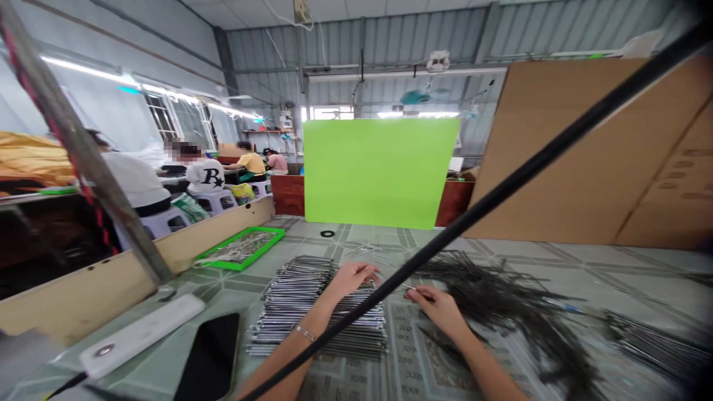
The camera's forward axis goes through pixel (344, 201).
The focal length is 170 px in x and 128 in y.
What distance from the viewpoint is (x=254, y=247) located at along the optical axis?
2.012 feet

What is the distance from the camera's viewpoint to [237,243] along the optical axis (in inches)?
24.89

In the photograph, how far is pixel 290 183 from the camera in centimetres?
83.7

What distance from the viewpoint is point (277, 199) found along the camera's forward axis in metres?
0.896

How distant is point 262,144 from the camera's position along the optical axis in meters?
3.816

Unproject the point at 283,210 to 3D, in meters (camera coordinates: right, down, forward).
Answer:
(-0.323, 0.067, 0.930)

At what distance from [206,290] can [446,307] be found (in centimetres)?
55.7

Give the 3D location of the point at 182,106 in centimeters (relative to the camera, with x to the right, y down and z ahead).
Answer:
(-207.3, -160.5, 221.8)

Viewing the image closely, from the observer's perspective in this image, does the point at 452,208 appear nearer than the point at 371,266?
No

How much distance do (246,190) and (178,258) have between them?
8.464 feet

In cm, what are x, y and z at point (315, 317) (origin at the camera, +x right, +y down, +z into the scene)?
(-5.1, 26.7, 30.3)

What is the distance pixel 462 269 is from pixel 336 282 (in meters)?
0.403

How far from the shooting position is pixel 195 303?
38.2 cm

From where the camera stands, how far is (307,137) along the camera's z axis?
0.747 metres

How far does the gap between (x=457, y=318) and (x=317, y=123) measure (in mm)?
881

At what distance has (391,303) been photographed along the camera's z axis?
1.350 ft

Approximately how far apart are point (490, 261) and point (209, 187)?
2894 millimetres

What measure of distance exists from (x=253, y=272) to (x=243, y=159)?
292.1 cm

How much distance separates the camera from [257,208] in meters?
0.784

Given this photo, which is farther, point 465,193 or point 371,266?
point 465,193
